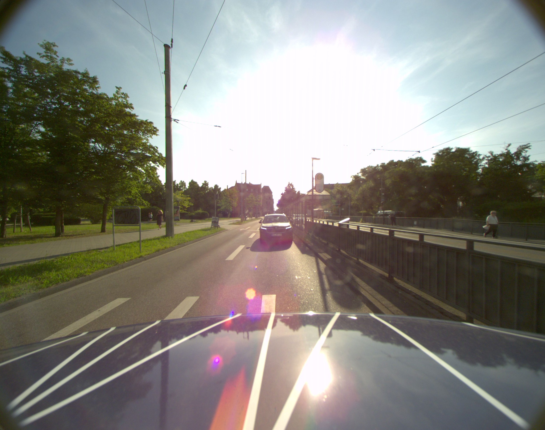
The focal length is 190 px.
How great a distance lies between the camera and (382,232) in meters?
16.5

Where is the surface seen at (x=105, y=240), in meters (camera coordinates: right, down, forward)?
(-9.45, 1.28, 10.73)

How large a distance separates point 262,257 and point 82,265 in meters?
5.55

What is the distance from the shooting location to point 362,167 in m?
46.7

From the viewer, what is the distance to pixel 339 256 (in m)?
6.25

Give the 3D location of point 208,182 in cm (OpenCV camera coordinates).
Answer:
(-2342, -1249, 6937)

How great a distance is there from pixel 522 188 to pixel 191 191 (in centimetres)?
7161

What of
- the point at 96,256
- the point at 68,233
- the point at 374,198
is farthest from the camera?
the point at 374,198

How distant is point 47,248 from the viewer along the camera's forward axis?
8.15 meters

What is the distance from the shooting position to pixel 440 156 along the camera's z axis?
89.5 feet

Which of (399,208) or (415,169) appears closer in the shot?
(415,169)

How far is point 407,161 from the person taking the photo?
3126cm

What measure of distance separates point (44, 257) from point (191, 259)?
492 cm

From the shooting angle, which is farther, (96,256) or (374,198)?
(374,198)

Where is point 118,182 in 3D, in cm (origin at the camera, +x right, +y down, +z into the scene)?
(-1042, -234, 1284)

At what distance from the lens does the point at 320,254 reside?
6.88 m

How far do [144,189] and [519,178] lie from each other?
44.3 m

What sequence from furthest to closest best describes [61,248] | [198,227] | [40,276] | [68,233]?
[198,227] → [68,233] → [61,248] → [40,276]

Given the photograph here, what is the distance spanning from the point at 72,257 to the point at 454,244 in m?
17.0

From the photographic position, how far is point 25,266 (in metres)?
5.52

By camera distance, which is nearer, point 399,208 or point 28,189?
point 28,189

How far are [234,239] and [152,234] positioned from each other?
21.5 ft

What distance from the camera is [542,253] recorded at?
784cm
